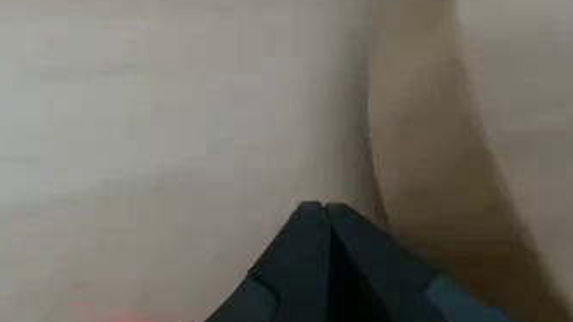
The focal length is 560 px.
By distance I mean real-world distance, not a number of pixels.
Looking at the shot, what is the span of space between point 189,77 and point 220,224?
32 millimetres

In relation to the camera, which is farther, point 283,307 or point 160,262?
point 160,262

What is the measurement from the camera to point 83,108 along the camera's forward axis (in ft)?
0.354

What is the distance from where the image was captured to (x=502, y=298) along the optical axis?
3.55 inches

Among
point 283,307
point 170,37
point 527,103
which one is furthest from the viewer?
point 170,37

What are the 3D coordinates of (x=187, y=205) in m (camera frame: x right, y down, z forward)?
(-0.019, 0.008, 0.109)

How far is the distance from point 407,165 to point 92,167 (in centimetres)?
5.8

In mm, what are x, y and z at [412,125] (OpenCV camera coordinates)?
(22, -6, 101)

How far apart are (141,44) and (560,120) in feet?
0.267

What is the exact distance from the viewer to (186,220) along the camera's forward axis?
0.108m

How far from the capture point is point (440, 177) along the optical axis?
9.6 cm

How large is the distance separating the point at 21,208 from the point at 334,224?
55 millimetres

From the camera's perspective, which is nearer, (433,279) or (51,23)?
(433,279)

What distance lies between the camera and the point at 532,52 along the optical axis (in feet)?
0.315

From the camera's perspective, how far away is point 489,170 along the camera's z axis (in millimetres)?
88

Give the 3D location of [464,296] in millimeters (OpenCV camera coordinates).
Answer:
(22, 17, 71)

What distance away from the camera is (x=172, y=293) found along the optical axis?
0.103 m

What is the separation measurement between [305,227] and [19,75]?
0.062m

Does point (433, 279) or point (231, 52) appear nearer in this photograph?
point (433, 279)

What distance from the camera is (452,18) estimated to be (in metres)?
0.094

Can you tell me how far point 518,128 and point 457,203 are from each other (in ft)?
0.050

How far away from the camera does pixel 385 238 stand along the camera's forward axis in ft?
0.289

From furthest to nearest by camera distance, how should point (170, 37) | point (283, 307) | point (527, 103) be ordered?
point (170, 37), point (527, 103), point (283, 307)
